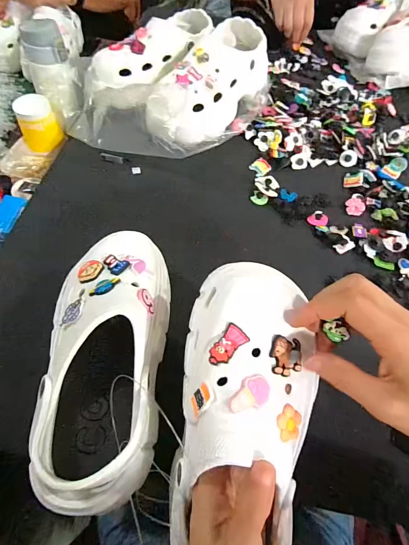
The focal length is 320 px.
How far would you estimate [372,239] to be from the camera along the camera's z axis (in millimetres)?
443

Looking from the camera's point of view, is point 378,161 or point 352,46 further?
point 352,46

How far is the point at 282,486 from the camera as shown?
0.725 feet

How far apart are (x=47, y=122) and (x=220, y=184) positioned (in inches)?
11.81

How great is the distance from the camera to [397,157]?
0.545 m

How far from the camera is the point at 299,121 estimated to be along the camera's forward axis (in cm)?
55.9

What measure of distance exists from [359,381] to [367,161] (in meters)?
0.450

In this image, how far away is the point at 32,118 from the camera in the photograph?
0.495 meters

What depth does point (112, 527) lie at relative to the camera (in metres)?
0.465

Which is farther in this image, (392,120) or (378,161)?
(392,120)

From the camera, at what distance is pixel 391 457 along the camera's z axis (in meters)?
0.608

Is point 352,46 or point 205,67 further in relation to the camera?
point 352,46

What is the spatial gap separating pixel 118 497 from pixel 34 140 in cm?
51.9

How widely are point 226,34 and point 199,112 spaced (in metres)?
0.195

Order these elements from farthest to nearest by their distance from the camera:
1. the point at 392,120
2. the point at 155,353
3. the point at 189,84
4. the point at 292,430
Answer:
the point at 392,120, the point at 189,84, the point at 155,353, the point at 292,430

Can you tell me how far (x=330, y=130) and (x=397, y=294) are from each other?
0.308 m

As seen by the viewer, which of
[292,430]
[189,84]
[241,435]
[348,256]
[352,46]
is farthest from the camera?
[352,46]

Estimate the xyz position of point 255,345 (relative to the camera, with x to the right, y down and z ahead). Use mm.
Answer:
(37, 54, 234)

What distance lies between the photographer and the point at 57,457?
24.6 cm

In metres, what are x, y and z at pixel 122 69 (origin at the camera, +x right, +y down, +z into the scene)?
(-0.133, -0.330, 0.515)

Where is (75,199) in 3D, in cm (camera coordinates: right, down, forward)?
(-17.6, -9.9, 43.1)

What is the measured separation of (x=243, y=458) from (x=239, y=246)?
0.289 meters

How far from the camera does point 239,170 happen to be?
0.510 m
